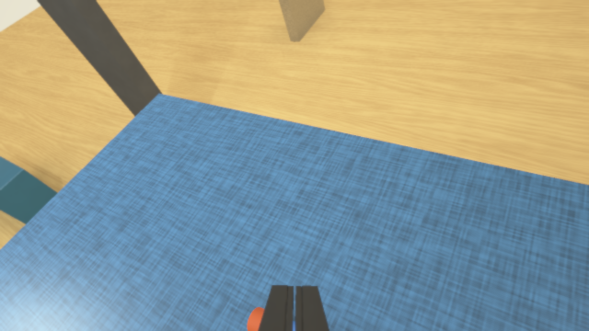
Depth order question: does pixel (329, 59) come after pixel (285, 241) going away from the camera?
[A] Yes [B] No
[A] Yes
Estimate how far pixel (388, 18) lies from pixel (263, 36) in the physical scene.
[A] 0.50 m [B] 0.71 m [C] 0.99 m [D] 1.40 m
[B] 0.71 m
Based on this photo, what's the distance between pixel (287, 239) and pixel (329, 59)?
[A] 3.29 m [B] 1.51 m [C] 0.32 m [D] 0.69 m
[B] 1.51 m
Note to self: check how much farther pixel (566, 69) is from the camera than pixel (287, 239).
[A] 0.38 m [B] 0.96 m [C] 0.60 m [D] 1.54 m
[B] 0.96 m
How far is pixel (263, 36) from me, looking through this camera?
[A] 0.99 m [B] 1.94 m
[B] 1.94 m
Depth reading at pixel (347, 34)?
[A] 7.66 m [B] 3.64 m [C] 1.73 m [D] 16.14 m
[C] 1.73 m
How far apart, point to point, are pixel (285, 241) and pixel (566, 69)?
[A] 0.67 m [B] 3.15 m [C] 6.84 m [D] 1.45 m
[D] 1.45 m
